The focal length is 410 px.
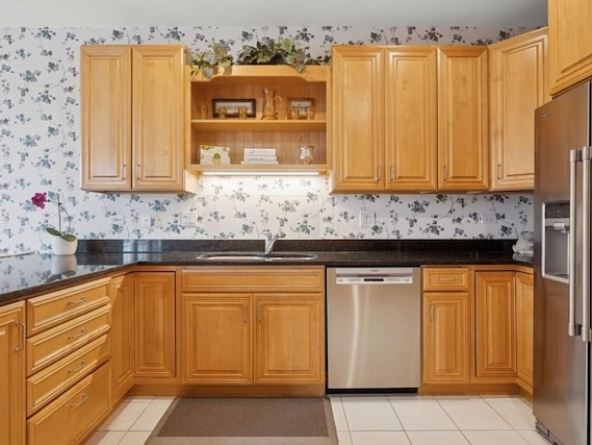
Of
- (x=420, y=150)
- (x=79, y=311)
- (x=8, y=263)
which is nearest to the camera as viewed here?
(x=79, y=311)

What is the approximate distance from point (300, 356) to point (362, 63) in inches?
78.2

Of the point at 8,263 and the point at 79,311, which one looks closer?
the point at 79,311

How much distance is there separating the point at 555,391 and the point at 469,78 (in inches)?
78.2

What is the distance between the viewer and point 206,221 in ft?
10.5

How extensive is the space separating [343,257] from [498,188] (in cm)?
116

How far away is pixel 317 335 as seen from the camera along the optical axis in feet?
8.32

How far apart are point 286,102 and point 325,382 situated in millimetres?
2004

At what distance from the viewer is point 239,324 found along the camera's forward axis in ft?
8.34

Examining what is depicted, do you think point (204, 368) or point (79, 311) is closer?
point (79, 311)

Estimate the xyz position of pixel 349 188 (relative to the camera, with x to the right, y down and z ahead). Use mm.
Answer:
(367, -237, 2823)

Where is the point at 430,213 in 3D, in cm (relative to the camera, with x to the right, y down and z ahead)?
(104, -7, 315)

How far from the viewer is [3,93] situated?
10.4ft

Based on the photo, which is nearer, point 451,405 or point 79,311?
point 79,311

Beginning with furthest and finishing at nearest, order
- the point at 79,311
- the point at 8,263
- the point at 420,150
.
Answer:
the point at 420,150
the point at 8,263
the point at 79,311

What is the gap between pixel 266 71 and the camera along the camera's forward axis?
9.42 ft

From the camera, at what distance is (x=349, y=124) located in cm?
281

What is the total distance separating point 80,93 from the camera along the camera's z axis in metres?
2.88

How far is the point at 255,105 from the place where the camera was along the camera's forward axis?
123 inches

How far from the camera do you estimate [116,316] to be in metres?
2.32

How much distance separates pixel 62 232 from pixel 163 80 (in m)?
1.31

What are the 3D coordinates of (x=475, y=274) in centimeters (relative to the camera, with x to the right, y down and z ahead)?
(113, 33, 255)

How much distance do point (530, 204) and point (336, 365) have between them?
1.96m
